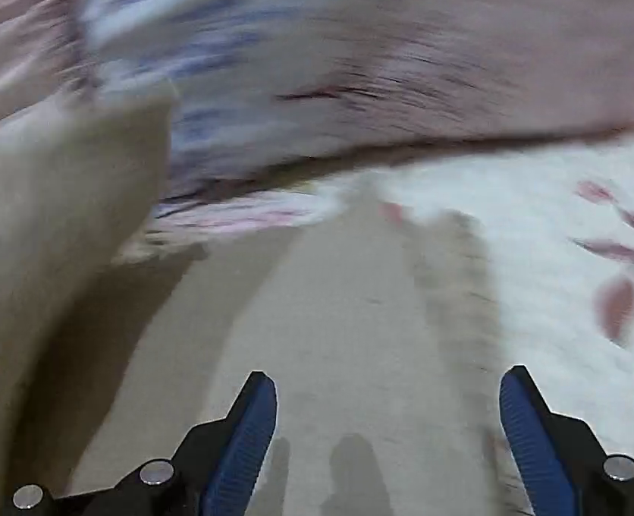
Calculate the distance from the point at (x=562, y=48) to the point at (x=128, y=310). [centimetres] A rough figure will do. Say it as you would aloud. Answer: twenty-eight centimetres
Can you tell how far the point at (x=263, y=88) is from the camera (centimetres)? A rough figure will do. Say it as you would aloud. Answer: twenty-six centimetres
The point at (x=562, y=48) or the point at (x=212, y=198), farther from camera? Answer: the point at (x=212, y=198)
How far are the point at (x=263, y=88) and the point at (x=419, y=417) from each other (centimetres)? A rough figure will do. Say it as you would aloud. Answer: twenty centimetres
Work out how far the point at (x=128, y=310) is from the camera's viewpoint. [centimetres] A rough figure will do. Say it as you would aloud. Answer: twenty-four centimetres
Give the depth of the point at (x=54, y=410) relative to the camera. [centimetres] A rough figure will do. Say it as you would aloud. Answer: twenty centimetres
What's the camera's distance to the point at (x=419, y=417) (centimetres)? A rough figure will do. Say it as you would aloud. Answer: sixteen centimetres
